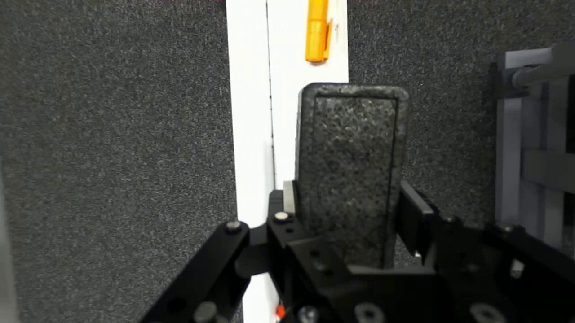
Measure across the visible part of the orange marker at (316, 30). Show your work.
True size ~ 2.0 cm
Edges: (306, 30), (330, 32)
Size in the image = sqrt((330 - 306)**2 + (32 - 30)**2) = 24 px
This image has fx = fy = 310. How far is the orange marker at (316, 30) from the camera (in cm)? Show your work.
Distance from the camera = focal length * true size / size in the image = 310 * 2.0 / 24 = 25.8 cm
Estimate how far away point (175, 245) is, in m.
1.215
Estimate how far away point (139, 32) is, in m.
1.165
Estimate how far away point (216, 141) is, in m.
1.131
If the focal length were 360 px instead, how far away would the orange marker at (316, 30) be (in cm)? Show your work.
Distance from the camera = focal length * true size / size in the image = 360 * 2.0 / 24 = 30.0 cm
